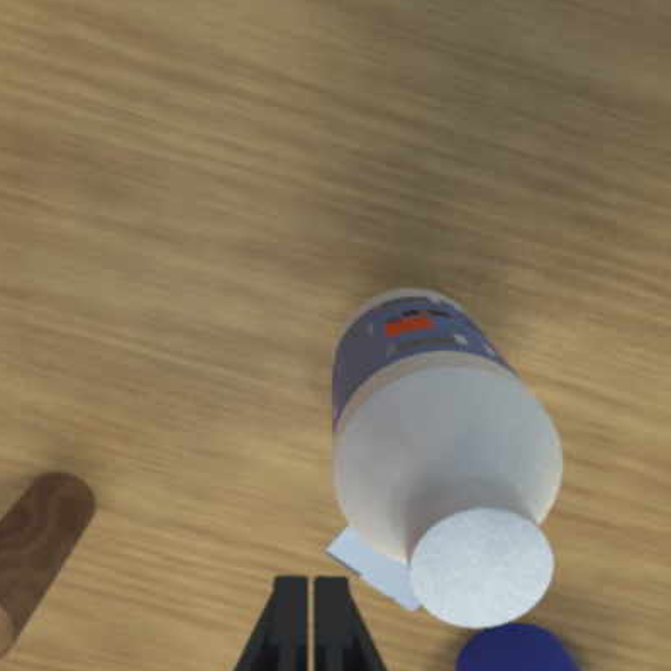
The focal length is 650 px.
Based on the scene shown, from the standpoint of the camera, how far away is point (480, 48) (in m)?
0.237

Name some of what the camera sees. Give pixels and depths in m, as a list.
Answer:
- cylinder (9, 571): 0.217 m
- bottle (443, 456): 0.151 m

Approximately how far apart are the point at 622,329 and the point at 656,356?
19mm

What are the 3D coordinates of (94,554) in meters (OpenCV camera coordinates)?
(-0.114, 0.103, 0.294)

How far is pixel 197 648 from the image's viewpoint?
30.9cm

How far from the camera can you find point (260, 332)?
0.869ft

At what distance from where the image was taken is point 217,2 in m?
0.232

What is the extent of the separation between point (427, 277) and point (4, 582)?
190 millimetres

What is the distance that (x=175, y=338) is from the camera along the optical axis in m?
0.265

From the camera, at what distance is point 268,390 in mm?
272

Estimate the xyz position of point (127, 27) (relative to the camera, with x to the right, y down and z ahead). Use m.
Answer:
(-0.074, -0.108, 0.233)

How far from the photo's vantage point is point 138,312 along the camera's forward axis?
26.2cm

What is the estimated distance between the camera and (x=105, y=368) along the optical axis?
0.268 m

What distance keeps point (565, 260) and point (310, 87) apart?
0.381ft
